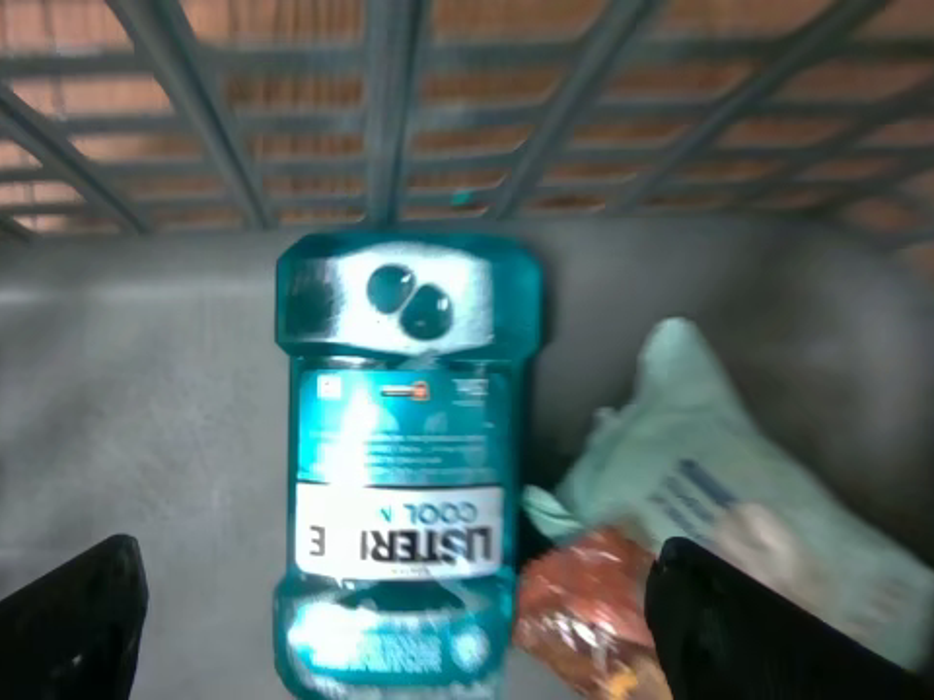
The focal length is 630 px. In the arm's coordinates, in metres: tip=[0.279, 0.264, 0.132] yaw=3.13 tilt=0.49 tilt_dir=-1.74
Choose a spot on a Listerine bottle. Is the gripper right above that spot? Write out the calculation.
Listerine bottle: at (403, 448)
Spot straight below the gripper: (364, 482)
Error right in the image ~ 0.011 m
Error up in the image ~ 0.009 m
Image right, in the arm's axes = (cos(yaw), sin(yaw)) = (cos(3.13), sin(3.13)) = (-1.000, 0.012)
Image up, in the arm's axes = (-sin(yaw), cos(yaw)) = (-0.012, -1.000)
Move = error right * image right + error up * image up = 0.011 * (-1.000, 0.012) + 0.009 * (-0.012, -1.000) = (-0.011, -0.009) m
New position = tip + move = (0.279, 0.264) + (-0.011, -0.009) = (0.268, 0.255) m
Distance to move = sqrt((-0.011)**2 + (-0.009)**2) = 0.014 m
Lined up (within 0.02 m)? 0.014 < 0.02, so yes
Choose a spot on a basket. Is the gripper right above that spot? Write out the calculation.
Basket: at (18, 391)
Spot straight below the gripper: (364, 482)
Error right in the image ~ -0.111 m
Error up in the image ~ 0.022 m
Image right, in the arm's axes = (cos(yaw), sin(yaw)) = (cos(3.13), sin(3.13)) = (-1.000, 0.012)
Image up, in the arm's axes = (-sin(yaw), cos(yaw)) = (-0.012, -1.000)
Move = error right * image right + error up * image up = -0.111 * (-1.000, 0.012) + 0.022 * (-0.012, -1.000) = (0.111, -0.023) m
New position = tip + move = (0.279, 0.264) + (0.111, -0.023) = (0.390, 0.241) m
Distance to move = sqrt(0.111**2 + (-0.023)**2) = 0.113 m
Lined up (within 0.02 m)? 0.113 >= 0.02, so no
